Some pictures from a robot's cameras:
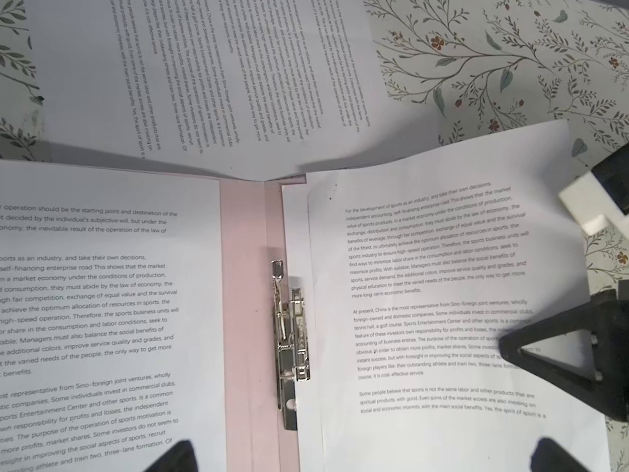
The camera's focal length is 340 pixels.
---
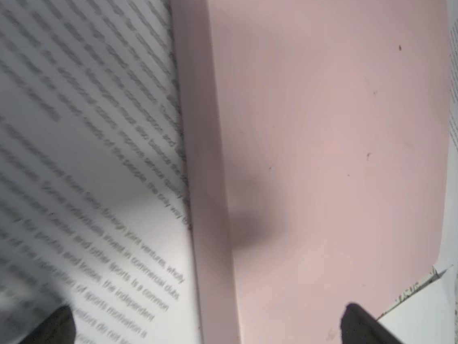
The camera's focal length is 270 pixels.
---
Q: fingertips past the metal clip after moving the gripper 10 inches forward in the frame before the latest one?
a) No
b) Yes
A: b
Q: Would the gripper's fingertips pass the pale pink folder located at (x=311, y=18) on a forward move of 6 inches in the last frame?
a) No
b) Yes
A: b
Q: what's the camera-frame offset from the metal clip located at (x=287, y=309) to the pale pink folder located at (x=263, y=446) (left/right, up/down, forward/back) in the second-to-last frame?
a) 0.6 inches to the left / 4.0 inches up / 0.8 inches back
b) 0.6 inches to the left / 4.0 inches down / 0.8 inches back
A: b
